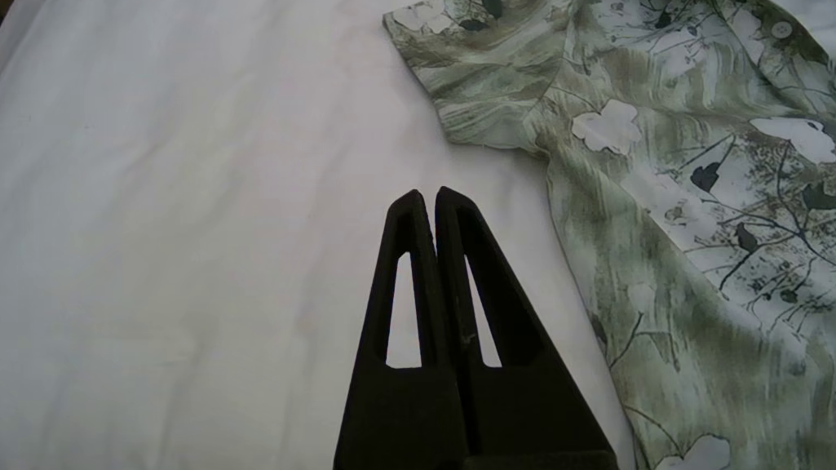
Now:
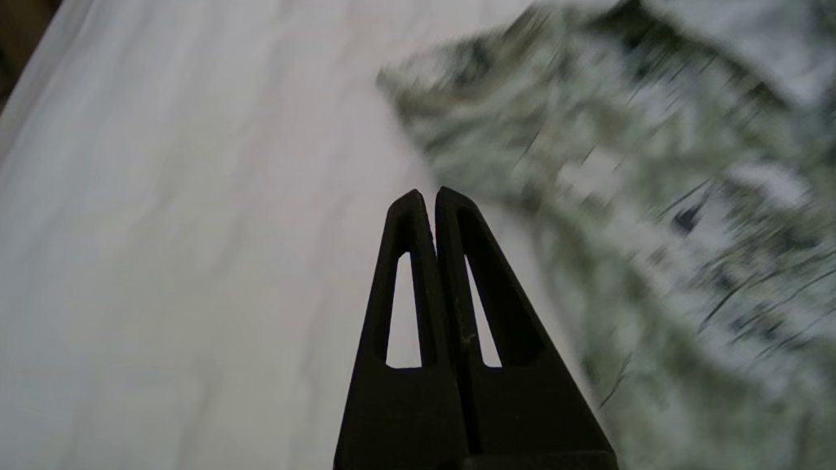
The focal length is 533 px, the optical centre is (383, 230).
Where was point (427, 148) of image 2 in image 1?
[434, 96]
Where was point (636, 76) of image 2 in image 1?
[658, 24]
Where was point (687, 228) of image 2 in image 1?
[707, 183]
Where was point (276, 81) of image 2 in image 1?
[275, 24]
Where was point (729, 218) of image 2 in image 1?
[752, 174]
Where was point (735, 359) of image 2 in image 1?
[755, 319]
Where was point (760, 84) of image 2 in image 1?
[790, 35]
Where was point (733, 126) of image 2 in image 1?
[759, 79]
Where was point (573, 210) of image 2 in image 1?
[587, 162]
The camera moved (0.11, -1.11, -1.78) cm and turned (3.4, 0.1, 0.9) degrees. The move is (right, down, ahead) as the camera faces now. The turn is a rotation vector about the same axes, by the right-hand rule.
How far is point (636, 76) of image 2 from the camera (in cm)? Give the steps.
In image 1: (658, 24)
Lens distortion: small
Without the rotation = (658, 24) rotated by (-3.4, -0.1, -0.9) degrees = (648, 56)
Shift in y = 56 - 76 = -20 px
Pixels from centre = 56 - 230 = -174 px
Depth = (focal length * move down - pixels from centre * move ahead) / shift = (533 * (-1.11) - (-174) * (-1.78)) / (-20) = (-591.63 - 309.72) / (-20) = -901.35 / (-20) = 45.1 cm
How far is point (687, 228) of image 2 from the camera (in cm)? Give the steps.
In image 1: (707, 183)
Lens distortion: small
Without the rotation = (707, 183) rotated by (-3.4, -0.1, -0.9) degrees = (704, 210)
Shift in y = 210 - 228 = -18 px
Pixels from centre = 210 - 230 = -20 px
Depth = (focal length * move down - pixels from centre * move ahead) / shift = (533 * (-1.11) - (-20) * (-1.78)) / (-18) = (-591.63 - 35.6) / (-18) = -627.23 / (-18) = 34.8 cm
